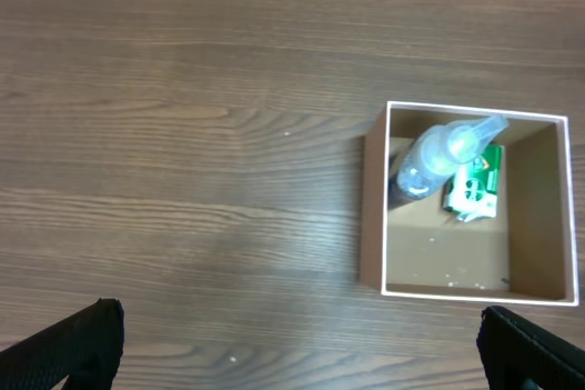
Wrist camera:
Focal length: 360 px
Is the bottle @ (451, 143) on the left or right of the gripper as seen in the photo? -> right
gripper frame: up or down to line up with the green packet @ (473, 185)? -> down
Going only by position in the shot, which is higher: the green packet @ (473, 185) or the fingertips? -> the green packet @ (473, 185)
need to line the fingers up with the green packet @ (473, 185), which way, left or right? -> right
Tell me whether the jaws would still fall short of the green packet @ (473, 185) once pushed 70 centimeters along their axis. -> no
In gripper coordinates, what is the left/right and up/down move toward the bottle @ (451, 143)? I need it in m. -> right: 0.12; down: 0.02
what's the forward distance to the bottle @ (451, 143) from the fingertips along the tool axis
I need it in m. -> 0.21
